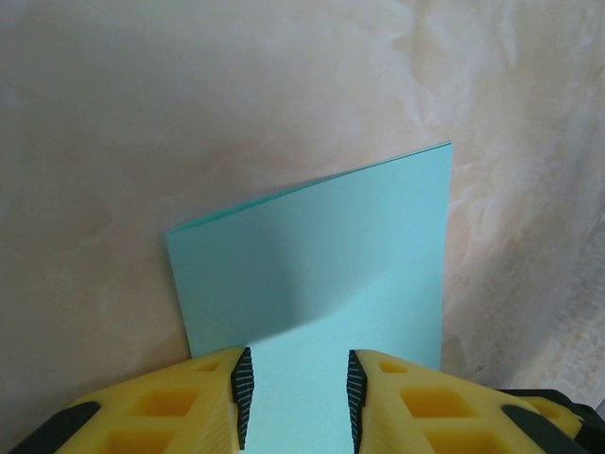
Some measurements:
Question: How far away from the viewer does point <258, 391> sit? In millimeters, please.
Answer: 100 millimeters.

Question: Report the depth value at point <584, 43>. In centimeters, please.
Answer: That's 15.7 centimeters.

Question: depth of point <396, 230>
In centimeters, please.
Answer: Maybe 11.6 centimeters.

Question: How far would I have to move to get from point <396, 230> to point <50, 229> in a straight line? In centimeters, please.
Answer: It comes to 9.0 centimeters.

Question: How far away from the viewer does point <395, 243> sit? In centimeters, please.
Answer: It's 11.8 centimeters away.

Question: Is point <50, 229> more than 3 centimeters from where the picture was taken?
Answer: Yep.

